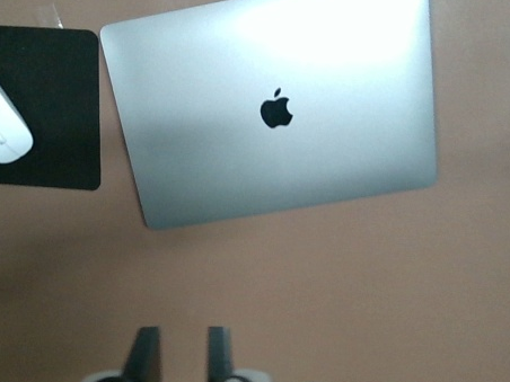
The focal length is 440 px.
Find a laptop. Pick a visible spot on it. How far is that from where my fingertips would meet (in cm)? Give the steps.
Where the fingertips would meet: pixel (183, 352), depth ≈ 16.4 cm
Laptop: pixel (287, 98), depth ≈ 42.7 cm
Ahead = object depth - fingertip depth = 42.7 - 16.4 = 26.3 cm
Right of the fingertips ≈ 8.4 cm
Down from the fingertips ≈ -14.9 cm
Total distance = √(ahead² + right² + down²) = √(26.3² + 8.4² + (-14.9)²) = 31.4 cm
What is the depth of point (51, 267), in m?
0.494
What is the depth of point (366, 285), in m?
0.486
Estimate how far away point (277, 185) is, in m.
0.452
